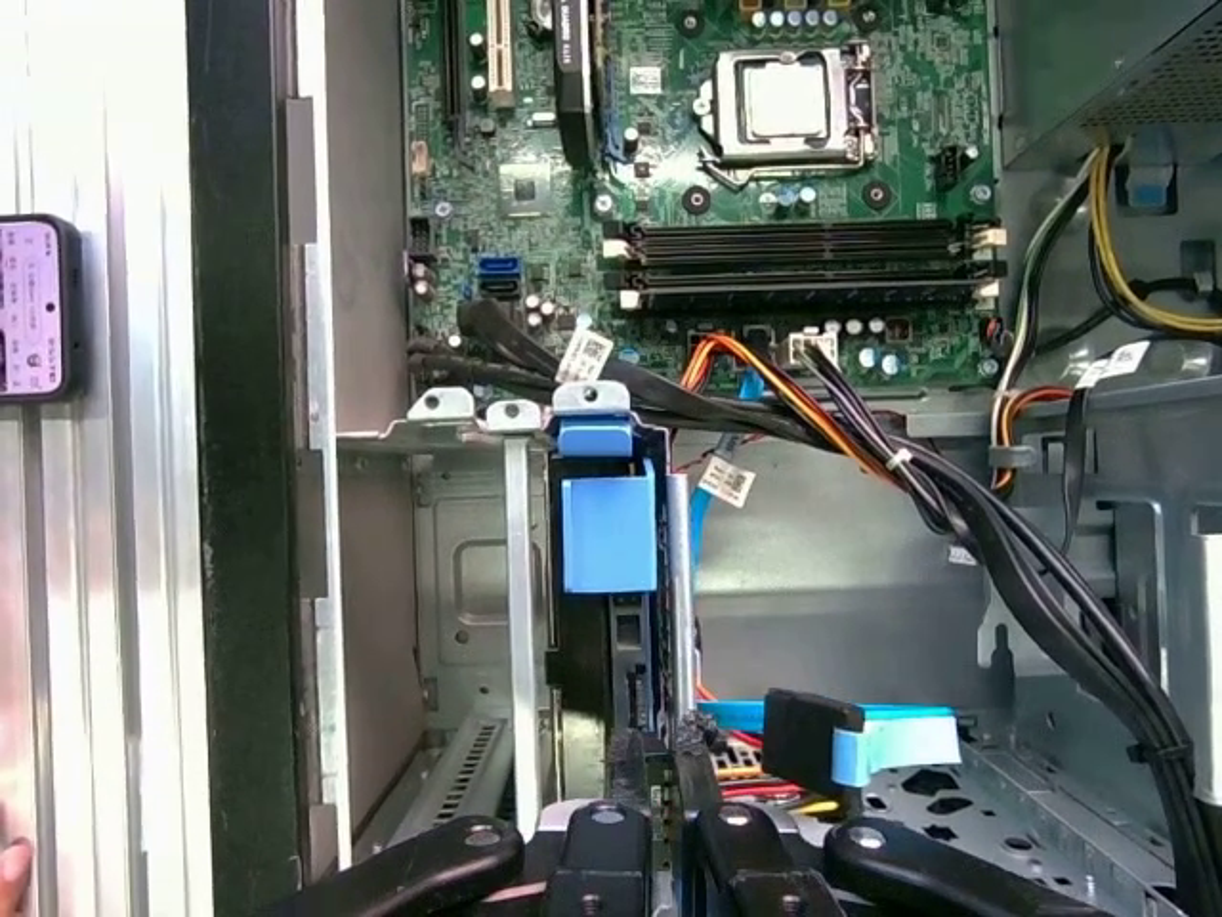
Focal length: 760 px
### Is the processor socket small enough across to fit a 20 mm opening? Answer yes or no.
No

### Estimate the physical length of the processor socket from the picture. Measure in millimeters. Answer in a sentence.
End to end, the processor socket spans about 73 mm.

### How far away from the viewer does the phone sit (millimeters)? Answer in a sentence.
The depth at the phone is 317 mm.

